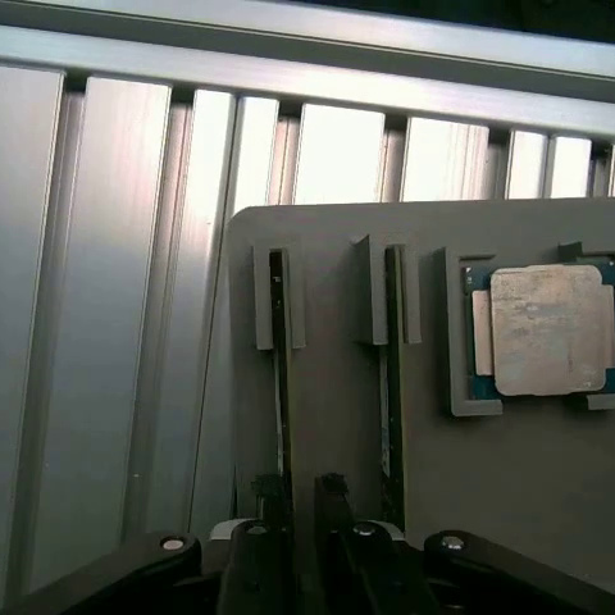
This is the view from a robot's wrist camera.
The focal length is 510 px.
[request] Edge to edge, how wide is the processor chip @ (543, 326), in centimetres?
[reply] Probably around 4.2 centimetres.
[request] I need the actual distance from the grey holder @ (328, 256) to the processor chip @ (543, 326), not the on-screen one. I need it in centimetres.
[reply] It's about 7.6 centimetres.
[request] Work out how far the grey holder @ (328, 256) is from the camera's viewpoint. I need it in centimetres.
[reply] It's 17.9 centimetres away.
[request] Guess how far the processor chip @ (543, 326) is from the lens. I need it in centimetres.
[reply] About 16.7 centimetres from the camera.
